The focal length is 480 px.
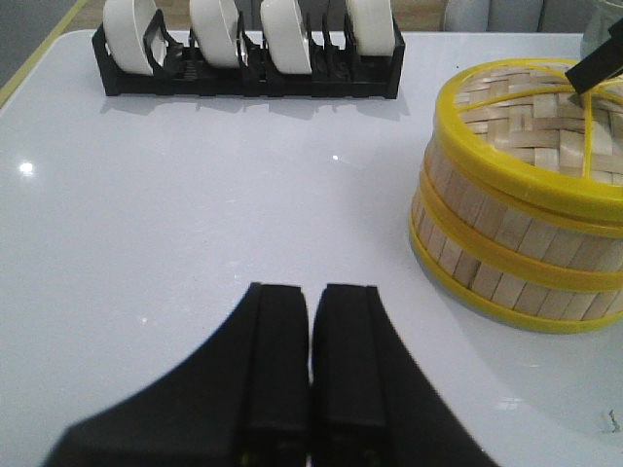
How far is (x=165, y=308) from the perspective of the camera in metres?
0.403

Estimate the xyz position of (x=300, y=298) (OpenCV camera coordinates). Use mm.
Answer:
(-3, 19, 107)

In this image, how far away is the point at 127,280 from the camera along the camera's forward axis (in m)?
0.424

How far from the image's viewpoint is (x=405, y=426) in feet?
0.233

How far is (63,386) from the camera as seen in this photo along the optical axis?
35.0cm

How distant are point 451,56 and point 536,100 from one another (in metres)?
0.453

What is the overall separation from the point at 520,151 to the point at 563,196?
0.045 m

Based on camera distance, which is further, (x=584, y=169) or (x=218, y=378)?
(x=584, y=169)

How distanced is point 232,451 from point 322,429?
0.016 metres

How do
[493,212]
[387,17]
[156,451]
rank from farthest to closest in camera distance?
[387,17]
[493,212]
[156,451]

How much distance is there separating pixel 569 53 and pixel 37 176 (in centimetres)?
81.9

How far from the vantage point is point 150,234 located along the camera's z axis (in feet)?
1.529

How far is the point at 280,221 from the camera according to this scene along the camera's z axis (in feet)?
1.600

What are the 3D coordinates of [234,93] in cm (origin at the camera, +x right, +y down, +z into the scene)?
(-10.9, -16.4, 66.3)

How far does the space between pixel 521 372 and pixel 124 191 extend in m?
0.415

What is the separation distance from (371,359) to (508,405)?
31.8 centimetres

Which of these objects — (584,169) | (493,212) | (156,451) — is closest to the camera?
(156,451)

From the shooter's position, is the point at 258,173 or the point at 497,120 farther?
the point at 258,173

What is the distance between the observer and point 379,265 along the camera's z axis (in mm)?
448

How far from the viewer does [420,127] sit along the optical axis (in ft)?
2.053

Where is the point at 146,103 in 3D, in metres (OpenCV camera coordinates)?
(-0.223, -0.145, 0.644)

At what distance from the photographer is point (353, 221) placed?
49.2 centimetres

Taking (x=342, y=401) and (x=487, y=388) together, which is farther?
(x=487, y=388)
